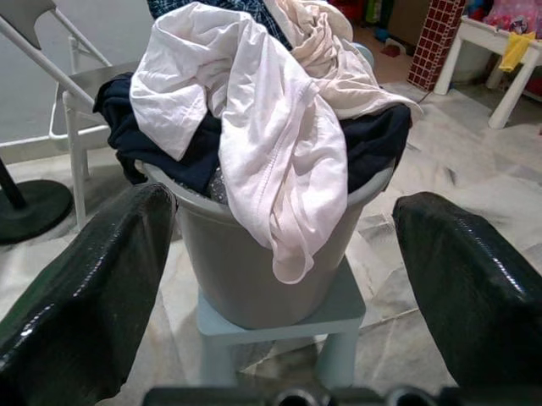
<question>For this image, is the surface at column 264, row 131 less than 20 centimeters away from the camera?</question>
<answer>nope</answer>
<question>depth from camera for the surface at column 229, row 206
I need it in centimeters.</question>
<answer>around 35.1 centimeters</answer>
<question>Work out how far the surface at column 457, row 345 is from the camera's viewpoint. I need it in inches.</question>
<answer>around 2.9 inches</answer>
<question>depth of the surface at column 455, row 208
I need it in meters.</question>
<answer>around 0.082 meters</answer>
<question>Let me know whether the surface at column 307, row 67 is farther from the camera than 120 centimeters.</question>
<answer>nope</answer>
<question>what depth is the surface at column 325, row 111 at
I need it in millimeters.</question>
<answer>around 409 millimeters</answer>
